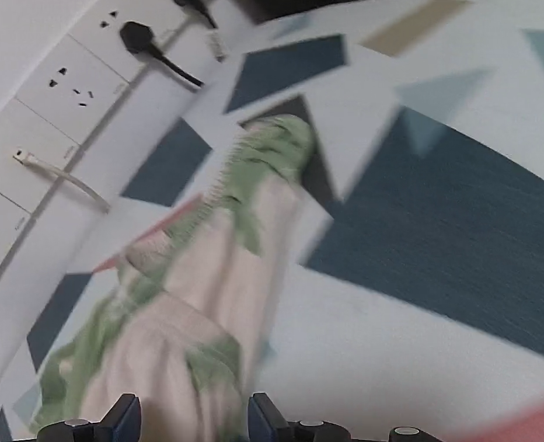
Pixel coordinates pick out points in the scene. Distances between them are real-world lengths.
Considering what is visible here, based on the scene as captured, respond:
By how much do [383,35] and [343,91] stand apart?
69mm

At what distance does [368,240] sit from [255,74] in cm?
25.2

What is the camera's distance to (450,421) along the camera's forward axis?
13.8 cm

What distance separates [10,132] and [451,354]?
1.337 ft

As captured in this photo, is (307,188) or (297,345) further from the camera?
(307,188)

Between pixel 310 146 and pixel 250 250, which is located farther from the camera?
pixel 310 146

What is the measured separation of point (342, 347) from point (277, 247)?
7.2cm

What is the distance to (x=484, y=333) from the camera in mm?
152

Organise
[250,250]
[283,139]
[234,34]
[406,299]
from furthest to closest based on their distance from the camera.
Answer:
[234,34]
[283,139]
[250,250]
[406,299]

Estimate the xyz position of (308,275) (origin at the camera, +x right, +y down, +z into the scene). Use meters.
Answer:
(0.019, 0.027, 0.221)

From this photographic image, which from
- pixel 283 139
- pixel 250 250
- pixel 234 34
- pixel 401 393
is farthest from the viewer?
pixel 234 34

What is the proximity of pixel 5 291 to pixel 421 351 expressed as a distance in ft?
1.30

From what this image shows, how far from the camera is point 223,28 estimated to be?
489 mm

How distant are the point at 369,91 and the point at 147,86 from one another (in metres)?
0.26

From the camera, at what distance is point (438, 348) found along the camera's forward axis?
15.9cm

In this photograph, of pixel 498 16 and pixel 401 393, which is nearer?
pixel 401 393

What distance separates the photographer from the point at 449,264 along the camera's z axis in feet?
0.59

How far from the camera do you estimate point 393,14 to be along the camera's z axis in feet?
1.08

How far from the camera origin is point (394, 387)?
159mm

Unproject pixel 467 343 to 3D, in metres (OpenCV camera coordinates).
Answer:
(0.078, 0.043, 0.153)

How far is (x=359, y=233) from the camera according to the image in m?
0.22

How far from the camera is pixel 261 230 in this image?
9.36 inches

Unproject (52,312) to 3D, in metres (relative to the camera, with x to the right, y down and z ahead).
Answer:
(-0.212, 0.085, 0.381)
